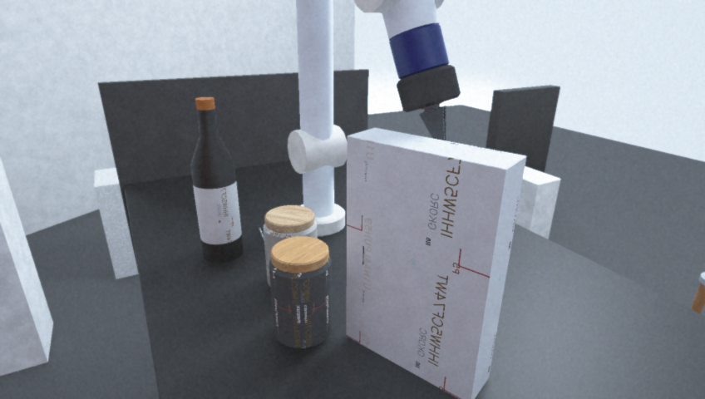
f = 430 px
**Question:** Judging from the image, how far is the box located at 429,252 from the bottle located at 215,189?
1. 0.43 metres
2. 0.24 metres
3. 0.14 metres
4. 0.77 metres
**Answer:** 1

**Question:** Judging from the image, how far is the point at 427,41 from the jar located at 301,291?
1. 0.17 metres
2. 0.35 metres
3. 0.09 metres
4. 0.04 metres
**Answer:** 2

**Question:** Judging from the image, how far is the point at 306,295 from the point at 338,304?
1. 0.15 metres
2. 0.49 metres
3. 0.27 metres
**Answer:** 1

**Question:** Judging from the image, how far is the point at 307,159 from the point at 128,144?
1. 0.12 metres
2. 0.35 metres
3. 0.20 metres
4. 0.61 metres
**Answer:** 4

